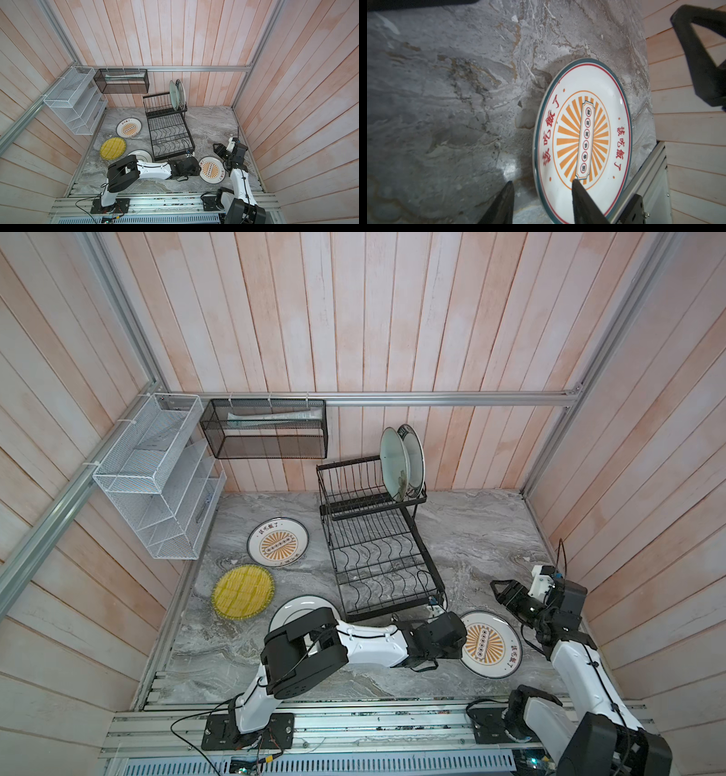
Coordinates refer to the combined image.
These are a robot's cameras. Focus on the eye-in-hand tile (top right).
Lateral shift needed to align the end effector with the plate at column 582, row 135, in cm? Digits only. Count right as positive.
4.9
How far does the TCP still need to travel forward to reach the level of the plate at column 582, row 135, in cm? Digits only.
6.2
